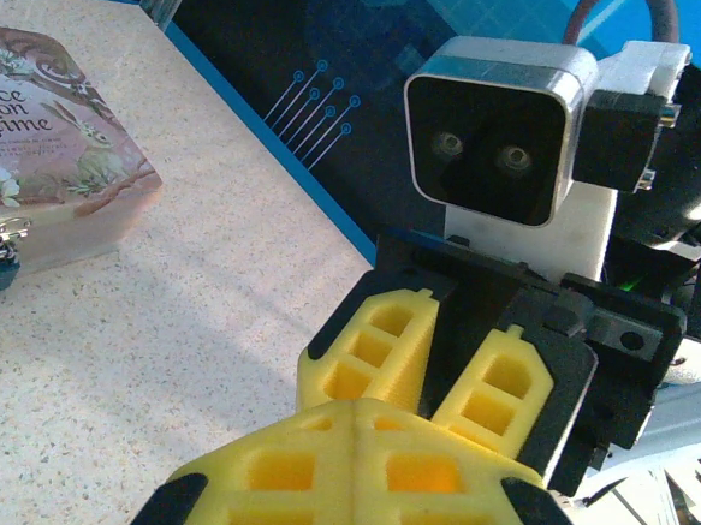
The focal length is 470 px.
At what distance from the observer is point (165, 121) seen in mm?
578

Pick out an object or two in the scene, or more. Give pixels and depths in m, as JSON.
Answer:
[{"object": "pink tin", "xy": [46, 145], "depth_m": 0.325}]

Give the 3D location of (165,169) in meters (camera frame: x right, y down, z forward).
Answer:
(-0.210, -0.105, 0.525)

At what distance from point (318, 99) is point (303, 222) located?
0.699 feet

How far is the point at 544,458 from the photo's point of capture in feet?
0.327

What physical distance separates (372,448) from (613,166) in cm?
9.0

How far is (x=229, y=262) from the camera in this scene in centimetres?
50.7

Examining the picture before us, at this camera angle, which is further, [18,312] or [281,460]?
[18,312]

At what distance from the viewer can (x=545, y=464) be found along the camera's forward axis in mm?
99

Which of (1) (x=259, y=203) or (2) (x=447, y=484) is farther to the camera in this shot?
(1) (x=259, y=203)

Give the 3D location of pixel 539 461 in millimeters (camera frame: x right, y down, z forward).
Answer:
(40, 42, 99)

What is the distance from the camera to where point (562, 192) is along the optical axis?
0.409 ft

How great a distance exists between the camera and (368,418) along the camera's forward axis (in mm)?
81

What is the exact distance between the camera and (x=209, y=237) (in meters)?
0.510

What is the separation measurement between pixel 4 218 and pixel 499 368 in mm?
297

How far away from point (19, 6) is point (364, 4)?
42.6 cm

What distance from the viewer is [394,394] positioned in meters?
0.123

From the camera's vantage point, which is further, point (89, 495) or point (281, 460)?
point (89, 495)
